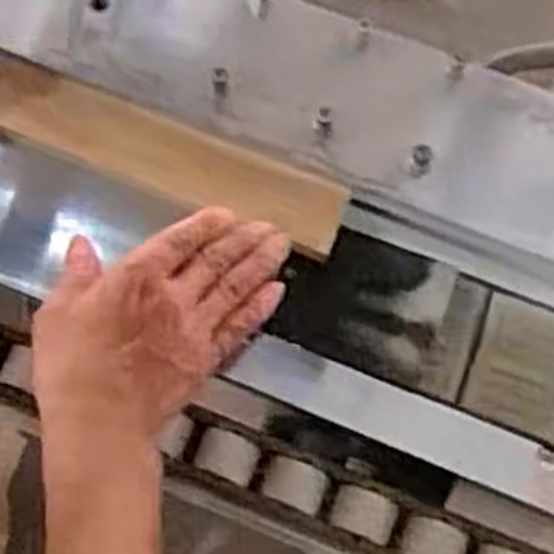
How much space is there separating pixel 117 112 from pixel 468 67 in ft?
0.746

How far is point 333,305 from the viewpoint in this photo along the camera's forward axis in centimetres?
61.1

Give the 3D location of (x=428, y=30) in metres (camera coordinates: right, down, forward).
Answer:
(0.102, -0.167, 0.690)

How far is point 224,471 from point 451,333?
15.8 cm

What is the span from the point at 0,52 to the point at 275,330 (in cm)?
25.1

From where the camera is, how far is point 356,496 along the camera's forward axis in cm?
59.0

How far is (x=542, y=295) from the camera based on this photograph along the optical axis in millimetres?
632

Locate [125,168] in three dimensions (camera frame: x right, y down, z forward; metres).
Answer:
(-0.095, -0.068, 0.629)

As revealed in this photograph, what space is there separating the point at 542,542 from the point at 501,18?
62.5cm

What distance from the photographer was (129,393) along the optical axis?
50.9 cm

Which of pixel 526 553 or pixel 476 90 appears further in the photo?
pixel 476 90

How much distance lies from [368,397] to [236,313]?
9.6 centimetres

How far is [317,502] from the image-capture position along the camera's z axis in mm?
590

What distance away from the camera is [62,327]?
0.530m

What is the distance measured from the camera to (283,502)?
0.590 m

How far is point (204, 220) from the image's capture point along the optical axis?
1.910ft

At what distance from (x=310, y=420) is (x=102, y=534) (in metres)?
0.179

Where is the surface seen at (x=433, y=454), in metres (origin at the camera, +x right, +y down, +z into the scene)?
(0.089, 0.101, 0.594)

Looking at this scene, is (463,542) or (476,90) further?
(476,90)

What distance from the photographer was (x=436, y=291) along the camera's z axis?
624mm
